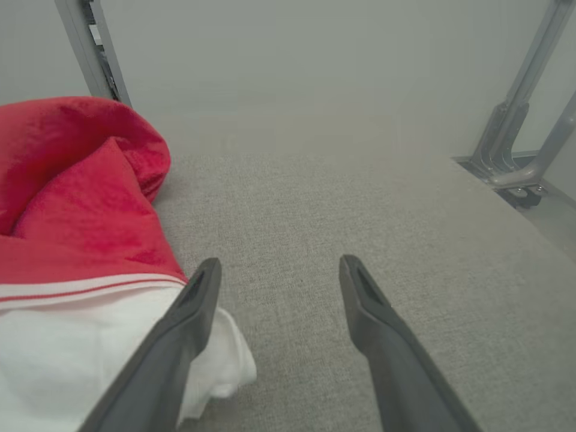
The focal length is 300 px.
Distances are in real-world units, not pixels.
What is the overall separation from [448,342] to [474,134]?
2.889ft

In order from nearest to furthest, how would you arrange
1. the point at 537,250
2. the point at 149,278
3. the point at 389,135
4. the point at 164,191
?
the point at 149,278
the point at 537,250
the point at 164,191
the point at 389,135

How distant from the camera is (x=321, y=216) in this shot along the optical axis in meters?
0.21

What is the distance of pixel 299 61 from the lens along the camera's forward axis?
0.63 meters

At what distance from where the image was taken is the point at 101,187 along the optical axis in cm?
17.1

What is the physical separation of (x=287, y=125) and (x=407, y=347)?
0.31 meters

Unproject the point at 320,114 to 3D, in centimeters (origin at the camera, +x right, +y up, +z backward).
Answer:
(4.1, 12.8, -37.6)

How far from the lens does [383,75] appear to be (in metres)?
0.69

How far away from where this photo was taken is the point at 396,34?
2.063 ft

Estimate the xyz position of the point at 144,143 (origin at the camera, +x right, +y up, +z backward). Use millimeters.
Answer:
(-102, 52, -205)

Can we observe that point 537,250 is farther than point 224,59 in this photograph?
No

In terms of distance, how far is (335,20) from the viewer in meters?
0.59

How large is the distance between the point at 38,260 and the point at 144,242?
0.05 m

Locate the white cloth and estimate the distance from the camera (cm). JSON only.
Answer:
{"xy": [42, 354], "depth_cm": 9.1}

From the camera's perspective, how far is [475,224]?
206 millimetres

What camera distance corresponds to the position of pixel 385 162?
0.28m

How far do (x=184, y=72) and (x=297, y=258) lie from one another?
0.57 meters

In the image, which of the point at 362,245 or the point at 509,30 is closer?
the point at 362,245
